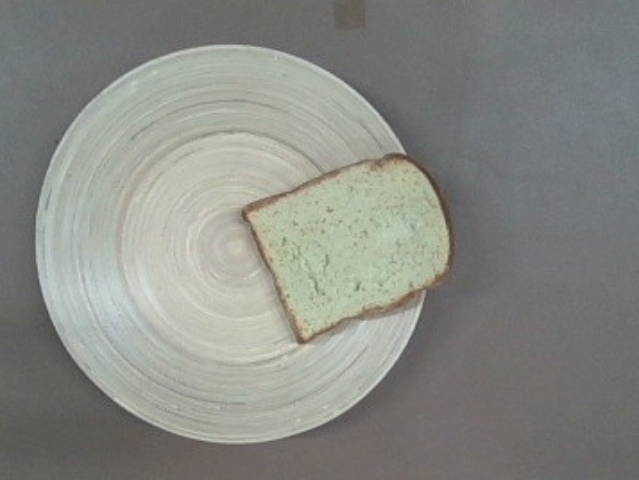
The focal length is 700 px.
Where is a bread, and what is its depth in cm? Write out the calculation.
Pixel: (355, 242)
Opposite edges: (273, 275), (445, 207)
Span in the image = √((445 - 273)² + (275 - 207)²) = 185 px
Actual span ≈ 13.9 cm
Distance = focal length · actual span / span in the image = 700 · 13.9 / 185 = 52.6 cm
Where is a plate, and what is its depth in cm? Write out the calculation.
Pixel: (163, 305)
Opposite edges: (198, 49), (251, 441)
Span in the image = √((251 - 198)² + (441 - 49)²) = 396 px
Actual span ≈ 30.1 cm
Distance = focal length · actual span / span in the image = 700 · 30.1 / 396 = 53.2 cm
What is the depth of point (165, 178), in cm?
54.4
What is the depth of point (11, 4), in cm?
53.0
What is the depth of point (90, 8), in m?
0.531
